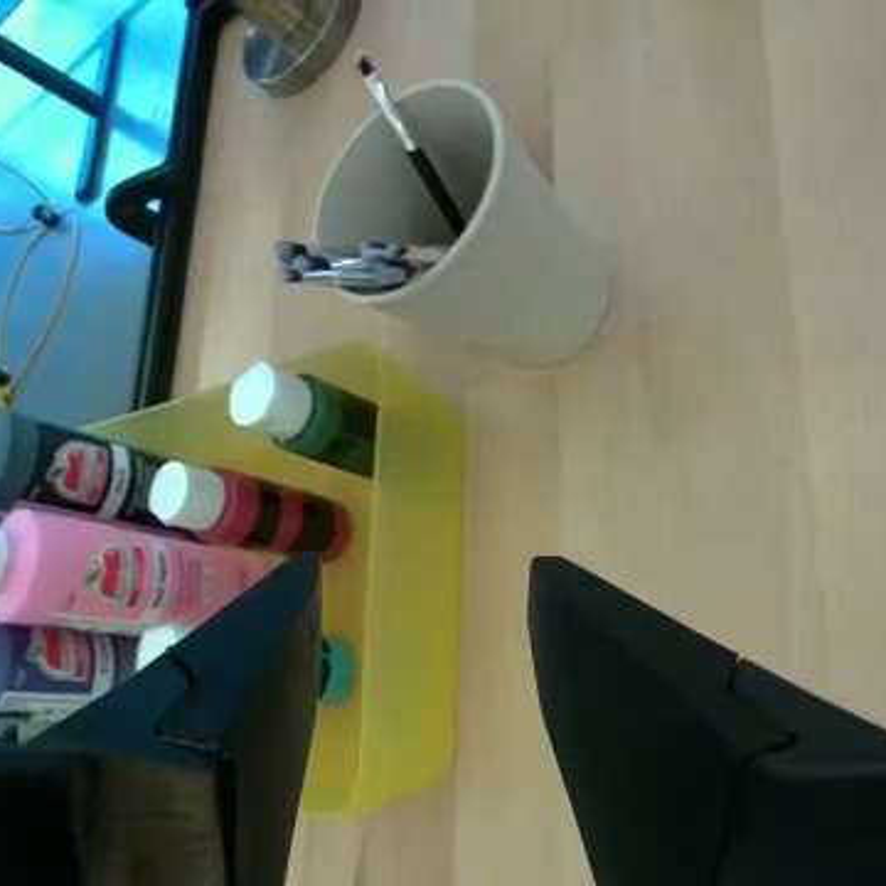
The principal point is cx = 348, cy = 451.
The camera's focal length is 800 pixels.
From the spot where the gripper fingertips meet, where is the cup? I want three numbers in meters, along the camera axes x right, y down, z forward.
(0.046, -0.074, 0.174)

